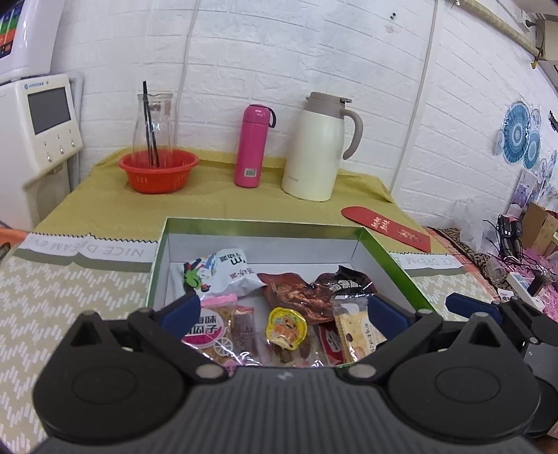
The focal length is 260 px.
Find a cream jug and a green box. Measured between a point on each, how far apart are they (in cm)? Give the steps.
Cream jug: at (314, 150), depth ~ 57.6 cm
Green box: at (262, 224), depth ~ 33.0 cm
Difference across the image ~ 20.0 cm
Depth difference = 57.6 - 33.0 = 24.6 cm
Total distance = sqrt(difference across the image**2 + depth difference**2) = sqrt(20.0**2 + 24.6**2) = 31.7 cm
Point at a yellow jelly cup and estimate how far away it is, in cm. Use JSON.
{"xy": [286, 328], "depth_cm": 21.0}
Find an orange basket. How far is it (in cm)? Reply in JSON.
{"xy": [159, 171], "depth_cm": 44.5}
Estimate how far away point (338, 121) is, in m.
0.55
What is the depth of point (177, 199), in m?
0.49
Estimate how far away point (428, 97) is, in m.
0.66
